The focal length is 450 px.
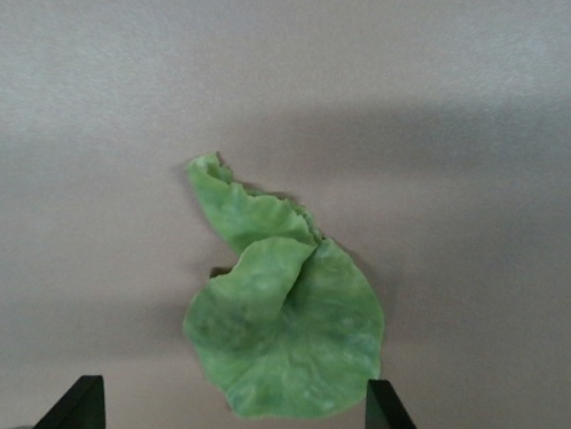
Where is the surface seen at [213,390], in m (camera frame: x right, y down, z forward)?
(-0.040, 0.098, 0.241)

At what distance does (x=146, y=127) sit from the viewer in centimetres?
20.8

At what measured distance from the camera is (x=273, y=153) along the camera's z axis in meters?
0.214

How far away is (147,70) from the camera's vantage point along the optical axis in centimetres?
20.2

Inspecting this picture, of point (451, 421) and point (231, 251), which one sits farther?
point (451, 421)

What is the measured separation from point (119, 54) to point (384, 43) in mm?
120

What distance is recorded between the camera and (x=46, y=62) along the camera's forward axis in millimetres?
199

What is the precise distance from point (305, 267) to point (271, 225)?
2.8 cm

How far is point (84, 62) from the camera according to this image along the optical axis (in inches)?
7.87

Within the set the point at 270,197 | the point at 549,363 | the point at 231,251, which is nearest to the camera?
the point at 270,197

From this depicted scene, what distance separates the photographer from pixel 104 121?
206mm

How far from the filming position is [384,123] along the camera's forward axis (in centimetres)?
21.2

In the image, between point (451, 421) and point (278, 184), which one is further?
point (451, 421)

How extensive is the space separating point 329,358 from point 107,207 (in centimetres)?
13.8

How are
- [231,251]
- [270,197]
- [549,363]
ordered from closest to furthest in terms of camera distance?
[270,197] < [231,251] < [549,363]

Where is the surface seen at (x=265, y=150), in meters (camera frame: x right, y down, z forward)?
(-0.010, -0.030, 0.213)

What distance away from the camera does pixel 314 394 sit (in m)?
0.237

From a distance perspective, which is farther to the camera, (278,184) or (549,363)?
(549,363)

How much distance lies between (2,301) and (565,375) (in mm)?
306

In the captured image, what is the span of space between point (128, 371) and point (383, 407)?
159 mm

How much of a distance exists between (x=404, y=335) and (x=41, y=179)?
0.201 metres

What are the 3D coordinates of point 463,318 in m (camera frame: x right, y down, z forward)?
(0.094, 0.055, 0.236)

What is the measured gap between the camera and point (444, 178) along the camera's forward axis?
0.719 ft
